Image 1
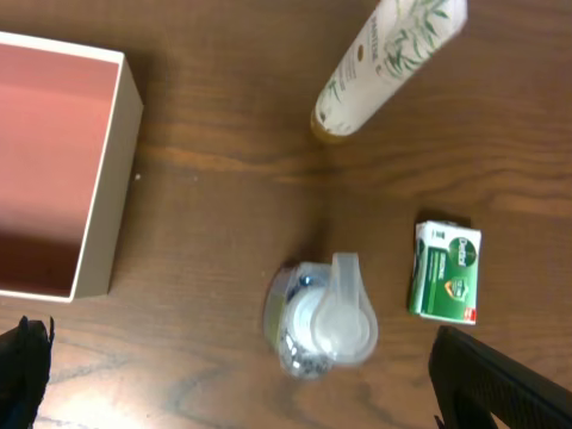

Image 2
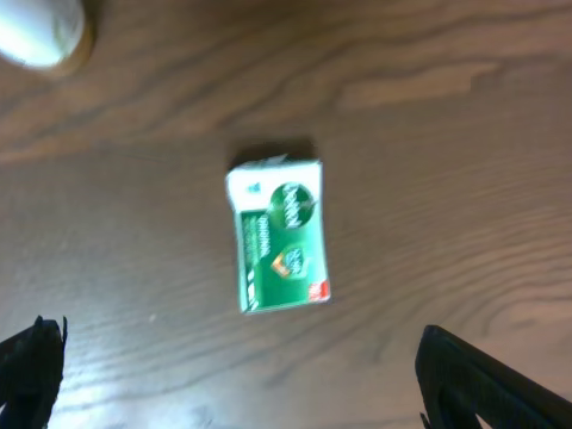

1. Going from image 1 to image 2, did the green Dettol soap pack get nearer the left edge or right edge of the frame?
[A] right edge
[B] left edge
[B] left edge
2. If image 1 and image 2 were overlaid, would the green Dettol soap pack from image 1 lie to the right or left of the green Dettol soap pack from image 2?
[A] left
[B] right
[B] right
